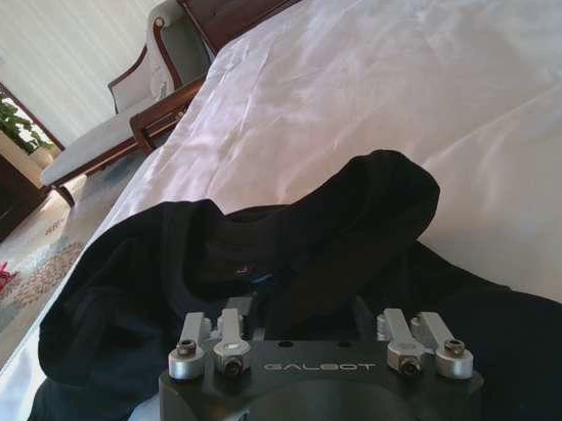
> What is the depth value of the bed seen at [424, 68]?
19.6 inches.
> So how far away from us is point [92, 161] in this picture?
131.4 inches.
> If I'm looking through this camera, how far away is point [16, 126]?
194.0 inches.
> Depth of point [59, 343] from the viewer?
9.7 inches.
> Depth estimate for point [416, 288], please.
9.9 inches.
